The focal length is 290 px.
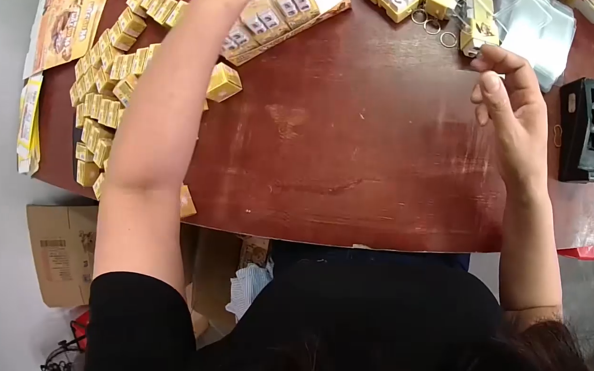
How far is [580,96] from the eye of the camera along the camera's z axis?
0.783ft

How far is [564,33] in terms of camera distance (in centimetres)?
23.5

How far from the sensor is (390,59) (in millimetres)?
365

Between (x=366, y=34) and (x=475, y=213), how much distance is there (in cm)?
30.2

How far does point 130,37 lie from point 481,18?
63.0 centimetres

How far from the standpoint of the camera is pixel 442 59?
344 millimetres

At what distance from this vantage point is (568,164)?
27.8 centimetres

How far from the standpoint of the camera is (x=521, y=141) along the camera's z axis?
0.638 ft

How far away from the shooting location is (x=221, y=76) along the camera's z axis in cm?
38.2

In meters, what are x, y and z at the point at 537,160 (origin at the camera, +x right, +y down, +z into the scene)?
(0.217, -0.017, 0.198)

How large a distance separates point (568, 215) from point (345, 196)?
14.46 inches

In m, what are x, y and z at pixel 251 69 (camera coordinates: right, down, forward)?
(-0.076, -0.177, 0.425)

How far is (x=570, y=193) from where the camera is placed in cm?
30.0

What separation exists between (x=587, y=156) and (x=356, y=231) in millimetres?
358

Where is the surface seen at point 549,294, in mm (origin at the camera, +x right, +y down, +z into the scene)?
(303, 150, 242)

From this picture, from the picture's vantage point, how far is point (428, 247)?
37.2cm
